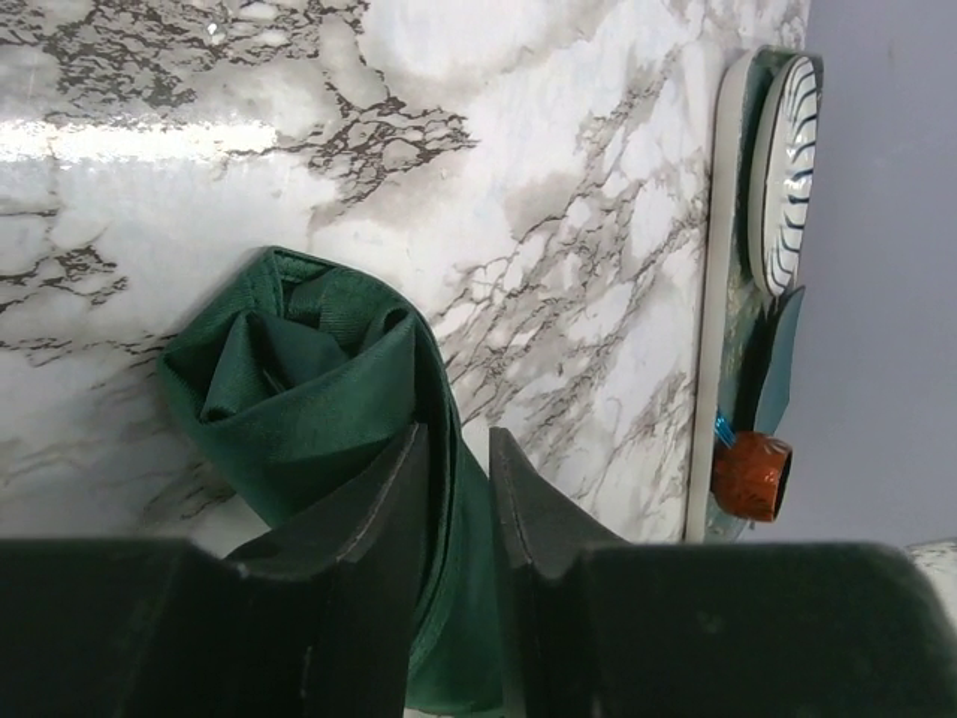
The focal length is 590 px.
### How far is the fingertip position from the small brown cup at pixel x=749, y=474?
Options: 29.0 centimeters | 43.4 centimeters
43.4 centimeters

